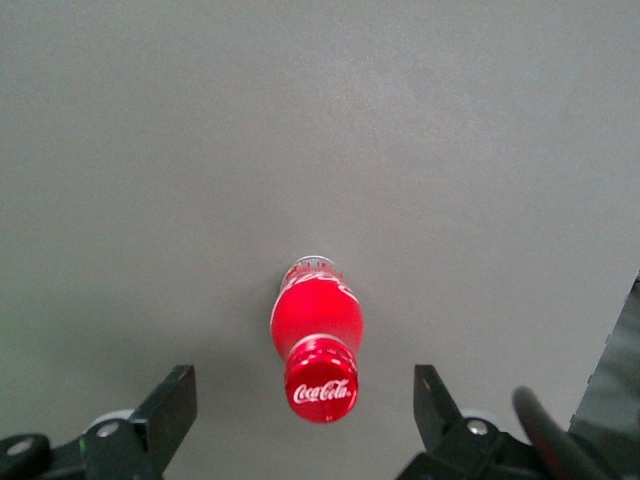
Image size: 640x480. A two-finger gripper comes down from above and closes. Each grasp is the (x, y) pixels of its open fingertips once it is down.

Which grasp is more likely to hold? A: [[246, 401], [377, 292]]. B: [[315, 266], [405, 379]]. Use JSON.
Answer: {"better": "A", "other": "slips"}

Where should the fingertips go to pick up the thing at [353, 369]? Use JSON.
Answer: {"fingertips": [[257, 348], [373, 327]]}

